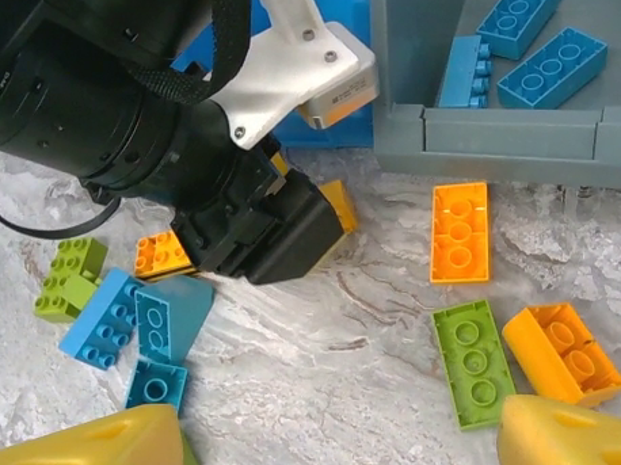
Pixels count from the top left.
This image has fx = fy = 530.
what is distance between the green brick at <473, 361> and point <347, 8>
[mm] 334 mm
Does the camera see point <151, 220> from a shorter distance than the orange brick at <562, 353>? Nope
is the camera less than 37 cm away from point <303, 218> Yep
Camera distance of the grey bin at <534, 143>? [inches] 10.8 in
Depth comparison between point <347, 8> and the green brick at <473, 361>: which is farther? Point <347, 8>
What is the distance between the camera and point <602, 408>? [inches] 9.8 in
